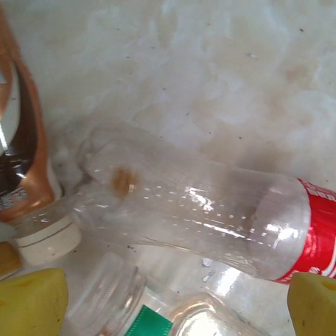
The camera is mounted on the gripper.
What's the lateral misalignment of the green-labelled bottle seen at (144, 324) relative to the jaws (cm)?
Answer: 1.6 cm to the left
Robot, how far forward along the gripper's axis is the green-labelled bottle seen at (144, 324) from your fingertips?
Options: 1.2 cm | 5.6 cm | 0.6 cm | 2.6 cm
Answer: 2.6 cm
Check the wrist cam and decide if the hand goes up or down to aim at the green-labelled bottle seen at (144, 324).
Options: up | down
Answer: down
